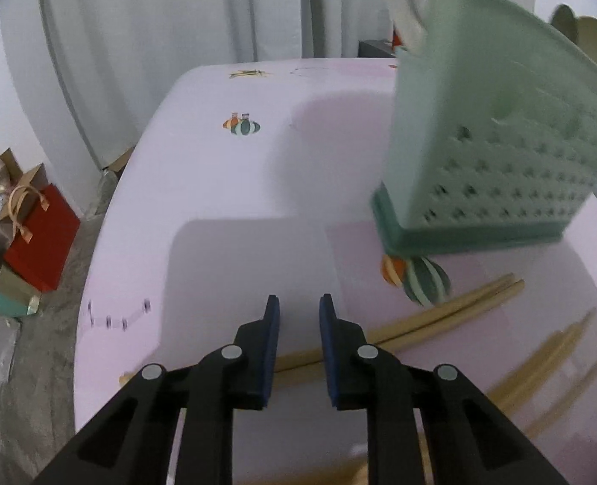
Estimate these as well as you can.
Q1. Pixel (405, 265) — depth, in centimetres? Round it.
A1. 14cm

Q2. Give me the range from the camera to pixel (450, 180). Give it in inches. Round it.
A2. 4in

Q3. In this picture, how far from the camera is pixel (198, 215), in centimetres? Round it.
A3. 17cm

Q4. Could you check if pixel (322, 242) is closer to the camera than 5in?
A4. nope

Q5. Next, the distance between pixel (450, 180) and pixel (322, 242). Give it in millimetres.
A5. 82mm

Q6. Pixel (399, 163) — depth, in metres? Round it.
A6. 0.12m

